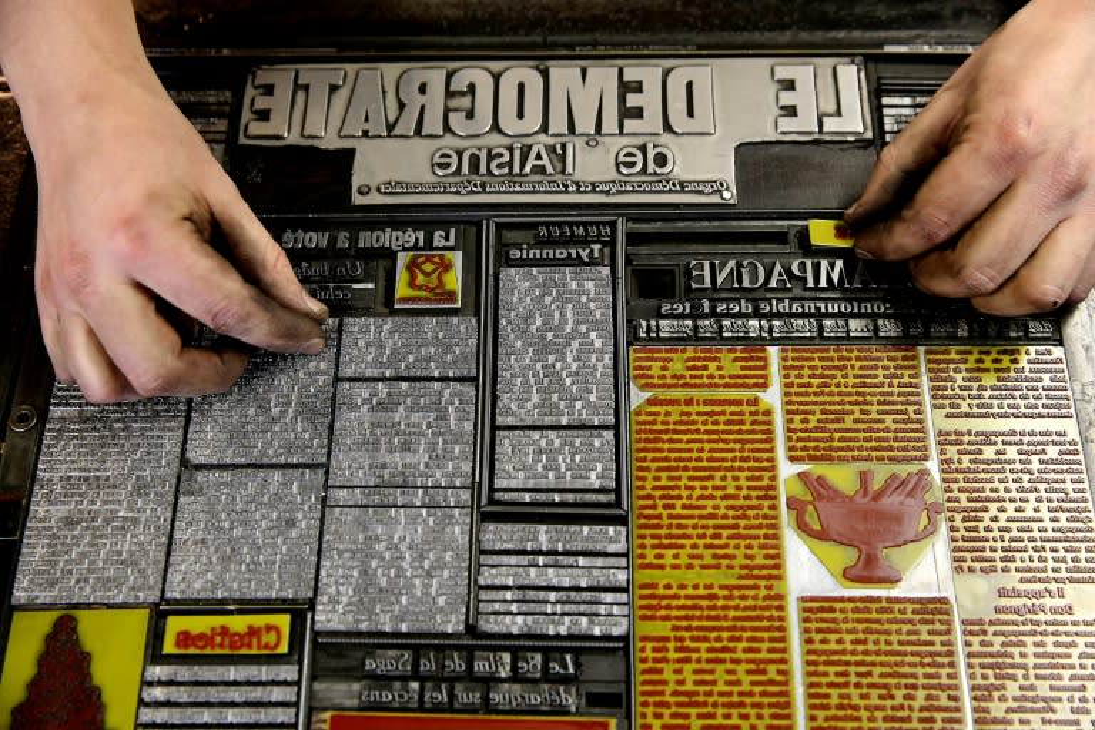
[request] Report the depth value at the metal type block @ [101, 504].
A) 95.1 cm B) 47.0 cm C) 389.3 cm D) 192.4 cm
[reply] B) 47.0 cm
[request] Is the metal type block @ [101, 504]'s width under 8 cm?
A) No B) Yes
[reply] B) Yes
